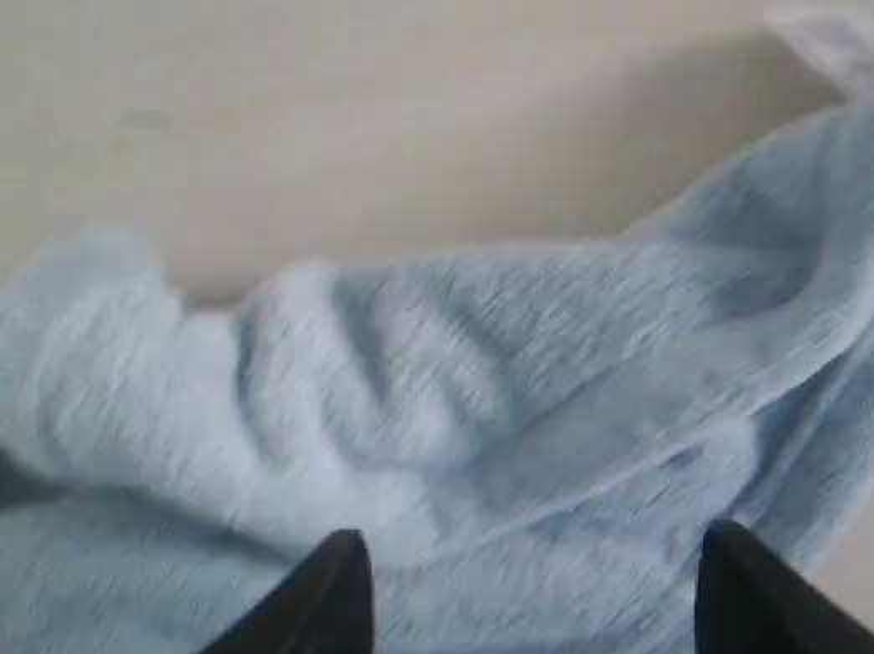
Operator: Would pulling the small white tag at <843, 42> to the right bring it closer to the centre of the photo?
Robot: No
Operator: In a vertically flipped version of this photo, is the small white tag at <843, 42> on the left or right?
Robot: Right
